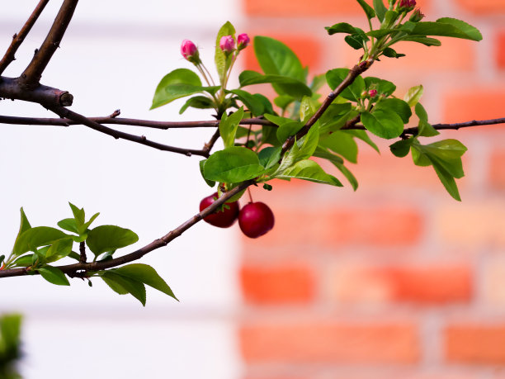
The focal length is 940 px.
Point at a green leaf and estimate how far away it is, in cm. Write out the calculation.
Pixel: (447, 29)
Edge pixels: (414, 26), (479, 32)
Size in the image = sqrt((479 - 414)^2 + (32 - 26)^2) = 65 px
Real size ≈ 3.2 cm
Distance from the camera = focal length * real size / size in the image = 940 * 3.2 / 65 = 46.3 cm
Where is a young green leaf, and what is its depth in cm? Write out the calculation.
Pixel: (145, 277)
Edge pixels: (109, 270), (177, 299)
Size in the image = sqrt((177 - 109)^2 + (299 - 270)^2) = 74 px
Real size ≈ 3.7 cm
Distance from the camera = focal length * real size / size in the image = 940 * 3.7 / 74 = 47.0 cm
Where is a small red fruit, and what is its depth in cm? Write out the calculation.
Pixel: (220, 215)
Edge pixels: (200, 202), (236, 220)
Size in the image = sqrt((236 - 200)^2 + (220 - 202)^2) = 40 px
Real size ≈ 2.3 cm
Distance from the camera = focal length * real size / size in the image = 940 * 2.3 / 40 = 54.0 cm
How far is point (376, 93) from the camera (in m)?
0.485
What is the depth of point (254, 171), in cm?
45.5
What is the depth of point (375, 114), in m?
0.475
